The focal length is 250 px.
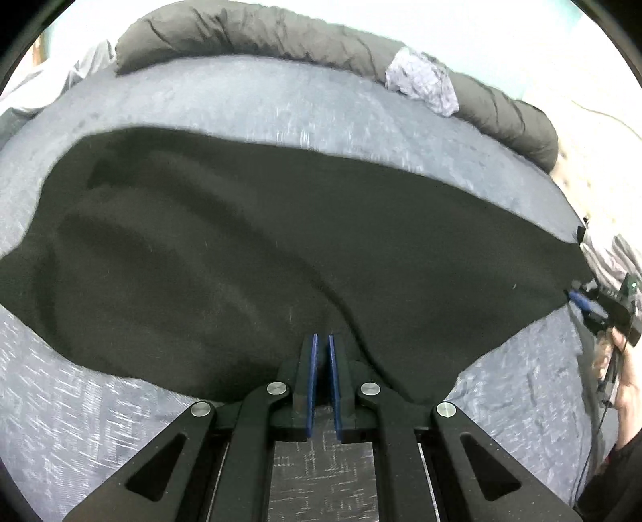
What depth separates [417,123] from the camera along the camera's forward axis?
17.89 inches

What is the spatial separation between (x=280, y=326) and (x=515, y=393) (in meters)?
0.250

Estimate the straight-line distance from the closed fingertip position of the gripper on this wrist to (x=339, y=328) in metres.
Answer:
0.011

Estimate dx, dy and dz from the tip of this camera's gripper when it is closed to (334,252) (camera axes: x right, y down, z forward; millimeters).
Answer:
(9, -47, 19)

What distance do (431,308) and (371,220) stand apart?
7.6 centimetres

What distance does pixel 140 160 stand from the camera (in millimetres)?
141

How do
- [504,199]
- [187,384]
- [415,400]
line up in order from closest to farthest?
[187,384] → [415,400] → [504,199]

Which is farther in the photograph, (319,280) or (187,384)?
(319,280)

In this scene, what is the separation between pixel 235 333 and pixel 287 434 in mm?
64

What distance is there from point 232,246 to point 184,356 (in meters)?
0.066

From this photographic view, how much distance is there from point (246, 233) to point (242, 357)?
70 millimetres

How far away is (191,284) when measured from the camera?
0.386ft

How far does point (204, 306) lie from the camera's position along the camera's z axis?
115 millimetres

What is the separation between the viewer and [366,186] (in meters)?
0.194

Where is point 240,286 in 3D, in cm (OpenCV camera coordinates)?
(-4.2, 0.7, 12.5)

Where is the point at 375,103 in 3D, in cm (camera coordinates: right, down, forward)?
(12.4, -38.2, 45.3)

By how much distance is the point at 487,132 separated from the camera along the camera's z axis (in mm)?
662

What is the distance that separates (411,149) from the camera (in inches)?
13.64

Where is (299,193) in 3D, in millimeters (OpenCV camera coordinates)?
(-14, -55, 166)

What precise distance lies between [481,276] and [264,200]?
0.189 metres

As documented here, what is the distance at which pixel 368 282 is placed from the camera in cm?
14.8

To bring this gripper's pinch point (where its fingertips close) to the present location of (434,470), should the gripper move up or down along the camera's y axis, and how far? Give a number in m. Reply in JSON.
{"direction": "down", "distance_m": 0.022}

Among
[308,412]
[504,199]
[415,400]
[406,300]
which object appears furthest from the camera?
[504,199]

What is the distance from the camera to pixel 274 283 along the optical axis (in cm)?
13.1

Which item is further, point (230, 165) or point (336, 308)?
point (230, 165)

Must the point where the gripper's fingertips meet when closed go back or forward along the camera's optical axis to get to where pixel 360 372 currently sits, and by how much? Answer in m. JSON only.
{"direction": "back", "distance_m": 0.044}

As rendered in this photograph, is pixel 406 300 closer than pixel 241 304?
No
